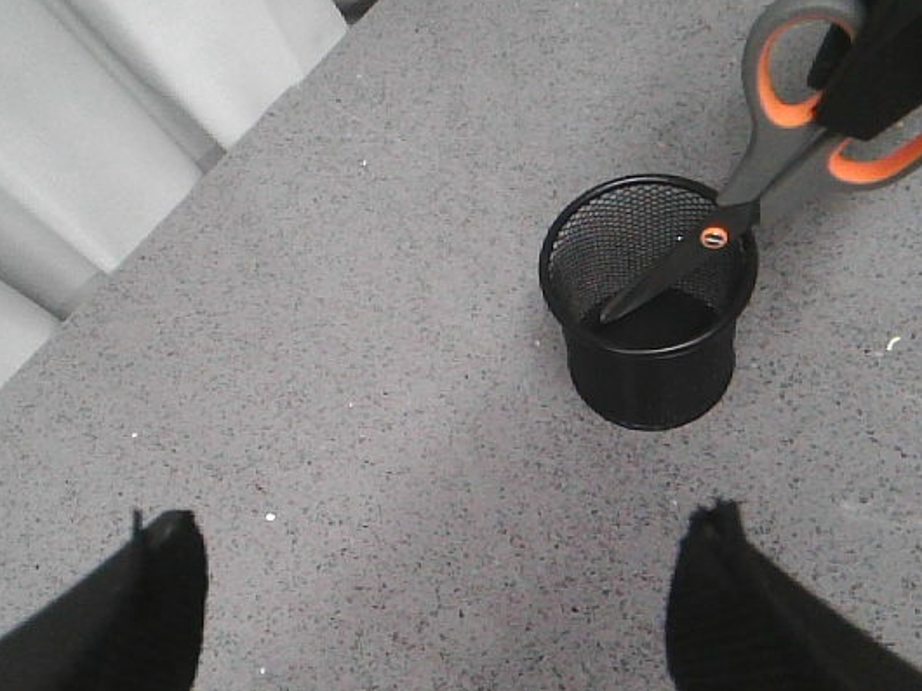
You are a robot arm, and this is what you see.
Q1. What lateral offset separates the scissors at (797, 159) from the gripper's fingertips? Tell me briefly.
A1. 5.2 in to the right.

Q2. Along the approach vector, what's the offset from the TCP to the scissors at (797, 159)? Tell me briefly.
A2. The scissors at (797, 159): 8.5 in.

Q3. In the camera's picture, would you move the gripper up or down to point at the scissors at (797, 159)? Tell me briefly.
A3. Shift up, then it points at the scissors at (797, 159).

